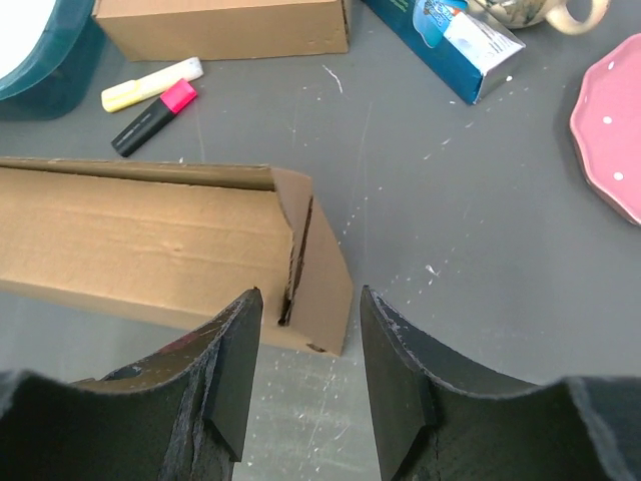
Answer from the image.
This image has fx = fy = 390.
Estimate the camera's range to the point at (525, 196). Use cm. 33.6 cm.
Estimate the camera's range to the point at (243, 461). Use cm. 32.0 cm.
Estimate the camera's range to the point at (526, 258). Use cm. 32.3 cm.
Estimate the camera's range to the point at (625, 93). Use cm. 33.2 cm.
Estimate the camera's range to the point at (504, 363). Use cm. 30.6 cm.
